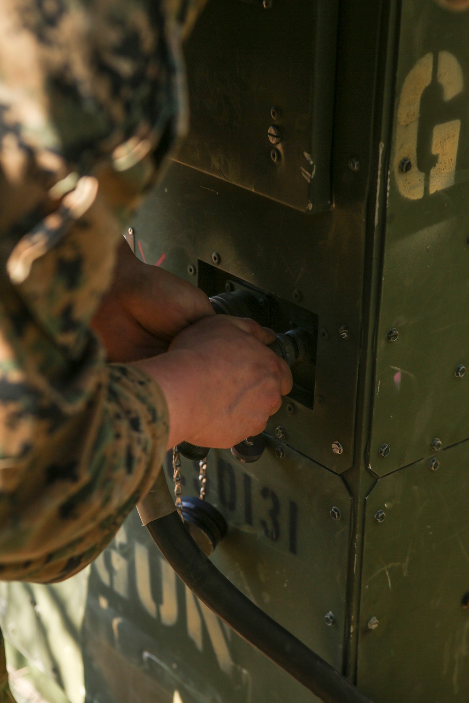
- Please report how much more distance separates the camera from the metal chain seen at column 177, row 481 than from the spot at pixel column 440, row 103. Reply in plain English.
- My estimate is 195 millimetres.
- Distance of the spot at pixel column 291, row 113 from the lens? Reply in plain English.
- Estimated at 935 millimetres.
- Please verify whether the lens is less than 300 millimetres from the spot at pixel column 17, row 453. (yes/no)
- No
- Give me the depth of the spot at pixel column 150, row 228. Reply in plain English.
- Its depth is about 1161 millimetres.
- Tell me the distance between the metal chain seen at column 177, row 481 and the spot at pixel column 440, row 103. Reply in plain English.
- Just about 400 millimetres.
